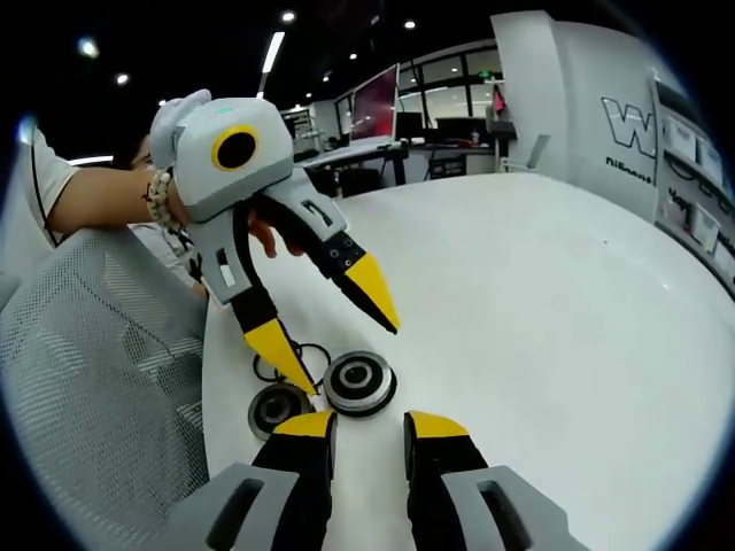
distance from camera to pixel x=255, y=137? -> Approximately 10.1 cm
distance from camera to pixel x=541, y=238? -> Approximately 27.9 cm
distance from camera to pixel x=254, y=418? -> Approximately 12.1 cm
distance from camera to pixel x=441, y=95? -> Approximately 240.8 cm
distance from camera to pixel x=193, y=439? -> Approximately 13.4 cm
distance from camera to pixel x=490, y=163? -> Approximately 178.2 cm
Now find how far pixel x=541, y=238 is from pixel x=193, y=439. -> Approximately 46.3 cm
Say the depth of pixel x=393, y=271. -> Approximately 25.6 cm
